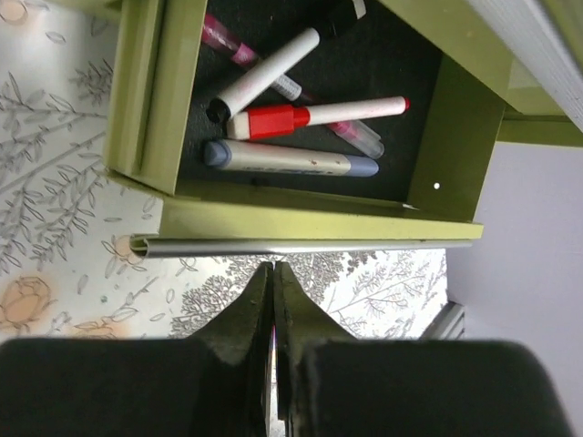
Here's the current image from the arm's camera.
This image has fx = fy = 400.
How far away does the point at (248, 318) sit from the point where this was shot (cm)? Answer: ~9.0 cm
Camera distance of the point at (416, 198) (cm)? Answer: ~29.4 cm
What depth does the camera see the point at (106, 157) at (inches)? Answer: ~4.9 in
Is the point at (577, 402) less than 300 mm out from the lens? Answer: nope
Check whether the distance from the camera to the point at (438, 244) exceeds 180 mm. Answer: yep
